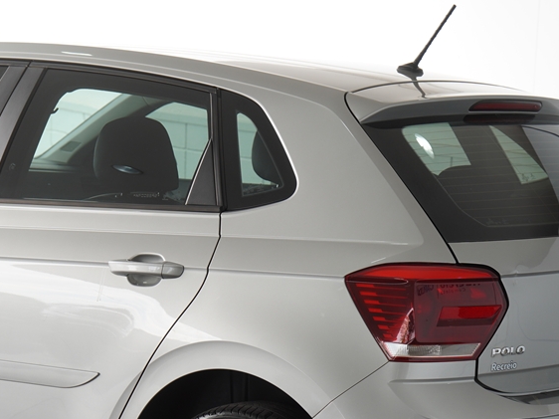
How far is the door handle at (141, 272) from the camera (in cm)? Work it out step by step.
Edge pixels: (110, 271), (184, 267)
Real size ≈ 18.0 cm
Size in pixels = √((184 - 110)² + (271 - 267)²) = 74 px
Focal length ≈ 1810 px
Depth = focal length · real size / size in pixels = 1810 · 18.0 / 74 = 440.3 cm
